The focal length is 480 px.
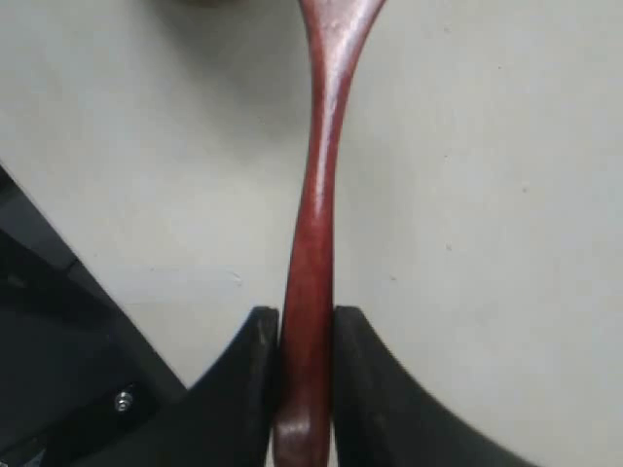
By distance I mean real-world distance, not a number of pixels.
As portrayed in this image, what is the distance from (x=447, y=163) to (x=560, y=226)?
9.3 centimetres

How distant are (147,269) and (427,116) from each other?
0.17m

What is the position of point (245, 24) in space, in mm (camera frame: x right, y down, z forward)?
(-30, -87, 222)

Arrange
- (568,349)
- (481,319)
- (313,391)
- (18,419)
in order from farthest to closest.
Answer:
(568,349) > (481,319) > (18,419) > (313,391)

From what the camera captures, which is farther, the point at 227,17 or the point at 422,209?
the point at 422,209

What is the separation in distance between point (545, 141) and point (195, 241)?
20.6 centimetres

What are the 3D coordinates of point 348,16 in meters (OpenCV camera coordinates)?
(0.009, -0.046, 0.112)

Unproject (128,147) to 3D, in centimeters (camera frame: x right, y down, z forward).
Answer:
(-8.5, -3.1, 22.6)

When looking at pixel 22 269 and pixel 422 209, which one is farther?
pixel 422 209

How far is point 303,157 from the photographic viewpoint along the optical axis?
248 millimetres

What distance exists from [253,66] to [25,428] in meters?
0.22

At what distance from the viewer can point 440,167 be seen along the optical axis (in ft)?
0.88

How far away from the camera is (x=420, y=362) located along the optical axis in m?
0.31

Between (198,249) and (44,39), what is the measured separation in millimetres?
116

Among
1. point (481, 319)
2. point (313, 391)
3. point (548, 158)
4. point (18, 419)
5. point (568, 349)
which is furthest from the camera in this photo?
point (568, 349)

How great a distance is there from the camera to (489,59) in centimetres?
25.6

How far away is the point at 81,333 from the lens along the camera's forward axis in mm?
244

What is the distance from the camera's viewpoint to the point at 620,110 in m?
0.29

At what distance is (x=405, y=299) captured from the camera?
292 millimetres

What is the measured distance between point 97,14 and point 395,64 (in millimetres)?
140

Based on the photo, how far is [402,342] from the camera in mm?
302

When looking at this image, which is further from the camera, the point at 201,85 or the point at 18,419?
the point at 18,419

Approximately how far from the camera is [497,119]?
268 millimetres
